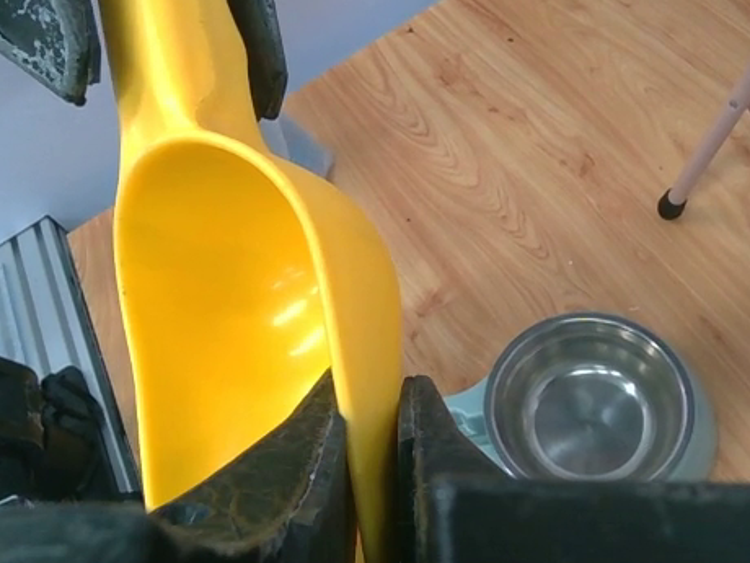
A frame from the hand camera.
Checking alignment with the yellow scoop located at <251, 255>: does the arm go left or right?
left

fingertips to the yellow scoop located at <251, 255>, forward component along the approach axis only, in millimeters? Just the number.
26

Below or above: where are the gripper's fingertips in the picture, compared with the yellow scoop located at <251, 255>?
below

